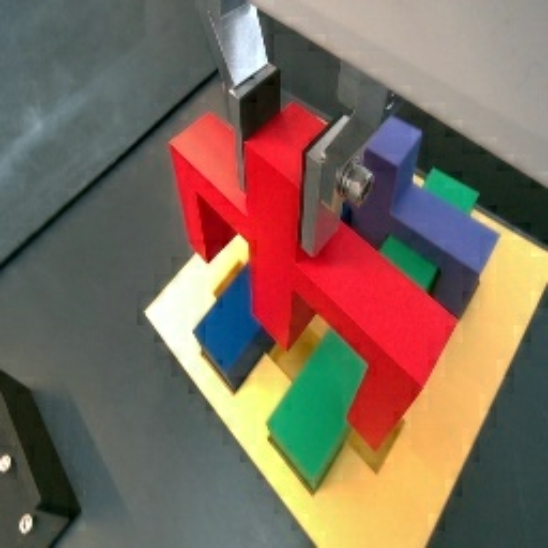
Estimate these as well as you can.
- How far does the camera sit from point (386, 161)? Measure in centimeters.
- 21.3 centimeters
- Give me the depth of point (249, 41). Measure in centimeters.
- 12.4 centimeters
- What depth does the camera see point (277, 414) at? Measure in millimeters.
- 201 millimeters
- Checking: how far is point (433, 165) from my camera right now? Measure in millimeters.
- 364 millimeters
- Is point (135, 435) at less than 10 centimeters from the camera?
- no
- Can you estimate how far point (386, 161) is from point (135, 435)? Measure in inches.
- 10.3 inches
